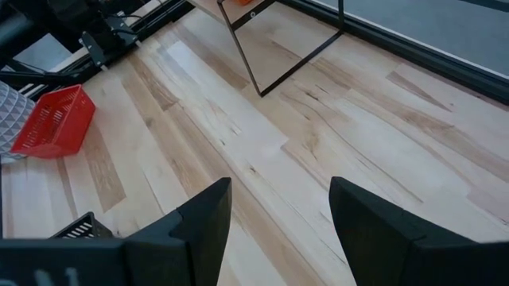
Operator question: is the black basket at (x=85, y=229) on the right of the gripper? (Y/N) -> N.
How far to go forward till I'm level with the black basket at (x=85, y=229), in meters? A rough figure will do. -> 0.21
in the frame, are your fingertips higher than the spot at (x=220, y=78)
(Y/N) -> N.
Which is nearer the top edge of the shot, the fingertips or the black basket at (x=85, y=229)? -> The fingertips.
